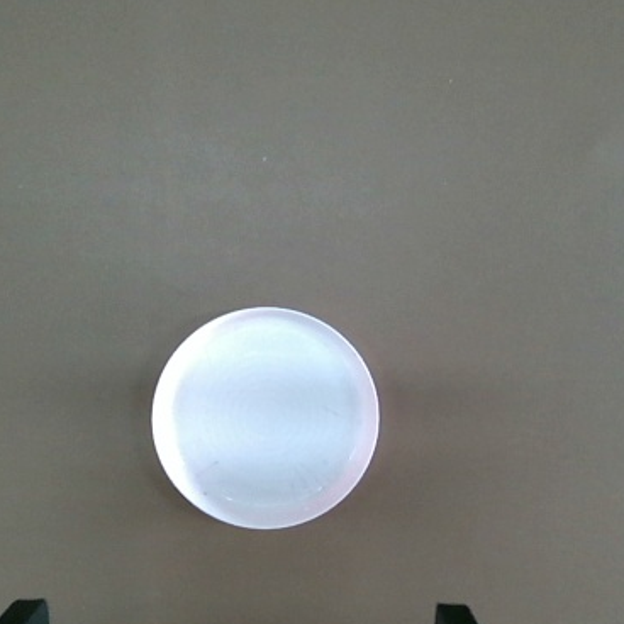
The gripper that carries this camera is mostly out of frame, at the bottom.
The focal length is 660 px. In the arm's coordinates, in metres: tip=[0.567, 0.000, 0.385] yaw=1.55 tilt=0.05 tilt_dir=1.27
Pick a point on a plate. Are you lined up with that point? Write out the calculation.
Plate: pixel (267, 399)
Going straight down, the gripper lands at: (252, 392)
Offset right in the image ≈ 0.012 m
Offset up in the image ≈ -0.006 m
Image right, in the arm's axes = (cos(yaw), sin(yaw)) = (cos(1.55), sin(1.55)) = (0.021, 1.000)
Image up, in the arm's axes = (-sin(yaw), cos(yaw)) = (-1.000, 0.021)
Move = offset right * image right + offset up * image up = 0.012 * (0.021, 1.000) + (-0.006) * (-1.000, 0.021) = (0.006, 0.012) m
Target = tip + move = (0.567, 0.000) + (0.006, 0.012) = (0.573, 0.012) m
Distance to move = sqrt(0.006^2 + 0.012^2) = 0.013 m
Lined up (within 0.02 m)? 0.013 < 0.02, so yes
